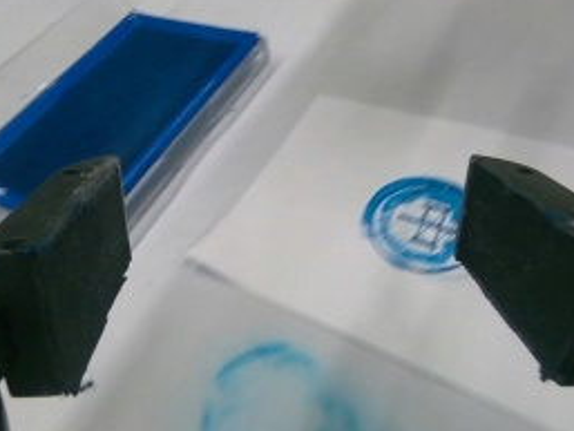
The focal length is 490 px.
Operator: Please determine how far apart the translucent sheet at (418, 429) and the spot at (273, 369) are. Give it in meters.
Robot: about 0.046m
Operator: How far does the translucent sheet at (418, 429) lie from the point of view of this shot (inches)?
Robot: about 5.4in
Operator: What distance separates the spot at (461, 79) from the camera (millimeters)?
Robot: about 222mm
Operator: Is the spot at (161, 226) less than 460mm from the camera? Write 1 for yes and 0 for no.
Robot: 1
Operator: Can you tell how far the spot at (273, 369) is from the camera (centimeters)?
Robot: about 15.2cm
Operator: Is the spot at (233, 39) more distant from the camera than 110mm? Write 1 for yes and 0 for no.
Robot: 1
